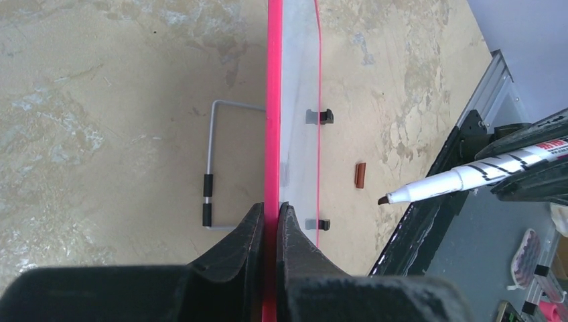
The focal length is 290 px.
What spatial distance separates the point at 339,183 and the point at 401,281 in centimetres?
41.6

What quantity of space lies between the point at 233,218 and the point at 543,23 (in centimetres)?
75.4

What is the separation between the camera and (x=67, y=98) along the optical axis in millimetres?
273

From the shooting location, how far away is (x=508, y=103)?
2.351ft

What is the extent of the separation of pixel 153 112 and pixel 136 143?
38mm

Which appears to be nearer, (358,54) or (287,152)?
(287,152)

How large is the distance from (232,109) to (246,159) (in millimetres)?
65

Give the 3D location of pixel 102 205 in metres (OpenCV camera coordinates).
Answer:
(-0.187, 0.042, 0.286)

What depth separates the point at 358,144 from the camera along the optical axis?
46.4 cm

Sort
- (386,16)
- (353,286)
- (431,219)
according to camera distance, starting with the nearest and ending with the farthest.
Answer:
(353,286) → (386,16) → (431,219)

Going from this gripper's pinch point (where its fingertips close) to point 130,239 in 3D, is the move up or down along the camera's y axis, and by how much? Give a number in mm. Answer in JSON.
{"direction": "down", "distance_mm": 55}

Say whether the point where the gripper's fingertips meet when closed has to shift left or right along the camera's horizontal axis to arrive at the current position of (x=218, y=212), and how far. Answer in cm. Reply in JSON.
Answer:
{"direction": "left", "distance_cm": 7.7}

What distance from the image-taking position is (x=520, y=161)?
0.110m

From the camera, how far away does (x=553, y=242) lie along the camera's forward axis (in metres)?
0.838

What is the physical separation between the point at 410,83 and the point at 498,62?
346 mm

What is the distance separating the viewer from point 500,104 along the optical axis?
0.696 meters

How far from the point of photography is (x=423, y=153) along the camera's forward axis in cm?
55.1

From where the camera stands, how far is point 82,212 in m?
0.278

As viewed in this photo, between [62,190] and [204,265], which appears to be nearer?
[204,265]

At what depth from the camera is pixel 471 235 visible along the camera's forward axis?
2.035ft

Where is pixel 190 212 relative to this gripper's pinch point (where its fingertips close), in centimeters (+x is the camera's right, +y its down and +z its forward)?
(-10.5, 3.2, 18.2)

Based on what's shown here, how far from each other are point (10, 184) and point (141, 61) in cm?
16.5

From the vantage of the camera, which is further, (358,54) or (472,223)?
(472,223)

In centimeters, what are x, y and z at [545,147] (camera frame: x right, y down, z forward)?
(9.9, -0.6, 11.0)

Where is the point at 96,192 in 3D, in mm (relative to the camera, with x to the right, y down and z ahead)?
(-192, 29, 284)

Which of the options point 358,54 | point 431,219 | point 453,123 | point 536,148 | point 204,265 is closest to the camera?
point 204,265

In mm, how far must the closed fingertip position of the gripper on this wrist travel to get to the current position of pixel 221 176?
214
